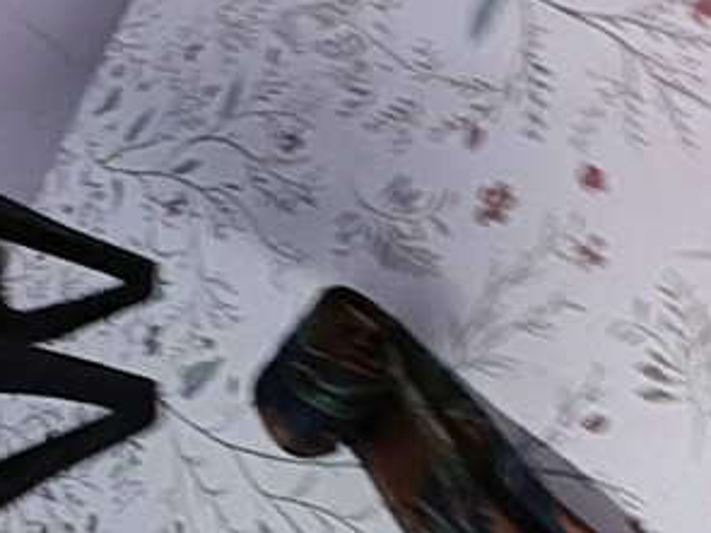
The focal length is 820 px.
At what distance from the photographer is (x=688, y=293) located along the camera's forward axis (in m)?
0.234

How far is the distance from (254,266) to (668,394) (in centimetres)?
20.8

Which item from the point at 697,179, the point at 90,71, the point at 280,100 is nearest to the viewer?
the point at 697,179

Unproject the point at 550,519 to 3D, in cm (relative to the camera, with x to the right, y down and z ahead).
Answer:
(5.7, 7.3, 22.7)

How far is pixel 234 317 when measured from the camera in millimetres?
376

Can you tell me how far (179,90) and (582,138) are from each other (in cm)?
28.0

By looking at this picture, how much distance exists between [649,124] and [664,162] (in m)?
0.016

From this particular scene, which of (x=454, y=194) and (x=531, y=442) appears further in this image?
(x=454, y=194)

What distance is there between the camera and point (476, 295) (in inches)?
11.32

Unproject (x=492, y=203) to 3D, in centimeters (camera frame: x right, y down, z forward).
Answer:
(5.0, -2.3, 29.5)

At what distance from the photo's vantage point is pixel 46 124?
63.1 cm

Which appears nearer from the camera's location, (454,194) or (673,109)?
(673,109)

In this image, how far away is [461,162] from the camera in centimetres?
31.1

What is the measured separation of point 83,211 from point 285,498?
0.286 metres

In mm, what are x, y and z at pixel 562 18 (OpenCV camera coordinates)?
(78, -95, 298)

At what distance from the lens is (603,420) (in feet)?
0.785

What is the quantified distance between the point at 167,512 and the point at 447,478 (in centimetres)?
17.4

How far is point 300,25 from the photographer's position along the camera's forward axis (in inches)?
16.28

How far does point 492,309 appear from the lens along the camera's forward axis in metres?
0.281

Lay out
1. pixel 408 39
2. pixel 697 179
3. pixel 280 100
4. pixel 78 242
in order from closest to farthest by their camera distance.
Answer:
1. pixel 697 179
2. pixel 78 242
3. pixel 408 39
4. pixel 280 100

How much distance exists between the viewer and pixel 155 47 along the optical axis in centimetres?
52.4

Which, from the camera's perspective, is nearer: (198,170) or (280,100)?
(280,100)

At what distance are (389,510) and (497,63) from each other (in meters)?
0.174
